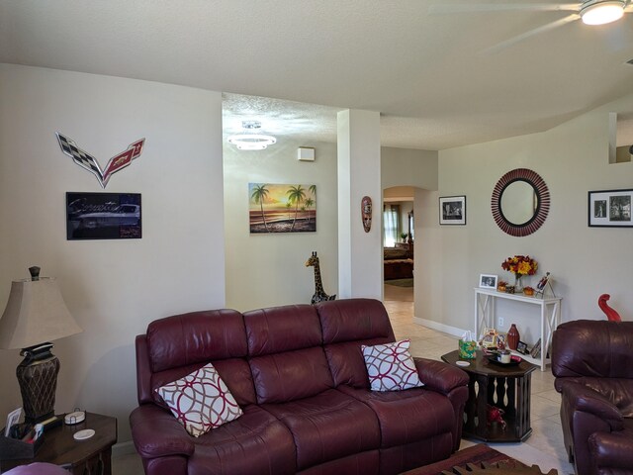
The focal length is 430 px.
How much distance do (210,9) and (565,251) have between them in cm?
437

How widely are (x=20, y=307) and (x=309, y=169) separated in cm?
363

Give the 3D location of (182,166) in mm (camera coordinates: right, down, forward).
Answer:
(-1004, -530, 3221)

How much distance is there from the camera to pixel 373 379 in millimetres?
3059

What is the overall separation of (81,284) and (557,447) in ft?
11.5

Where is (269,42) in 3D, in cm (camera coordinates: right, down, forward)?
(-27, -111, 245)

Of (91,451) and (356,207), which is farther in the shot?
(356,207)

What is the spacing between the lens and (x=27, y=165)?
8.98 feet

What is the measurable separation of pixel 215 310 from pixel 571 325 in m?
2.54

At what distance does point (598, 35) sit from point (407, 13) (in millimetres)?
1270

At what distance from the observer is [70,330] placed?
2.32 meters

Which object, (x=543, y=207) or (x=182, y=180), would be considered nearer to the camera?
(x=182, y=180)

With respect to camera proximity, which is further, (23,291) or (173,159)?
(173,159)

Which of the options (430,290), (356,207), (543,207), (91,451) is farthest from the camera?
(430,290)

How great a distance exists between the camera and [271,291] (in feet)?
16.9

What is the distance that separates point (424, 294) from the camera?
259 inches

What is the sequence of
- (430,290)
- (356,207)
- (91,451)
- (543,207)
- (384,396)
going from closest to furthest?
(91,451), (384,396), (356,207), (543,207), (430,290)

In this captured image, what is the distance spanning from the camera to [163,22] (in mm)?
2174

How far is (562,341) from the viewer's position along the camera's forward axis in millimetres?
2988

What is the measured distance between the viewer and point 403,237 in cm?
1397

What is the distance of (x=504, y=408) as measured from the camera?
340cm

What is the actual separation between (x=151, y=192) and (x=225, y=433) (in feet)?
5.68

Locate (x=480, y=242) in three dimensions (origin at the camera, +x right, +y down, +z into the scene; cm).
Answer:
(218, 7, 572)
